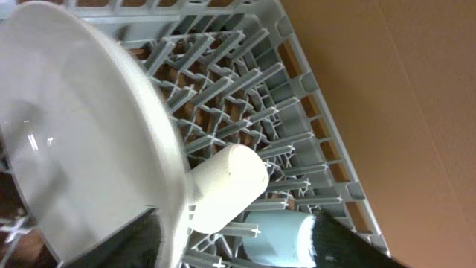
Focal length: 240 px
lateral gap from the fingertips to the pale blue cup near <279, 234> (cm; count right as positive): 5.0
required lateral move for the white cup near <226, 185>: left
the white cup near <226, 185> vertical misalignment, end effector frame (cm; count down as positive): 7.8
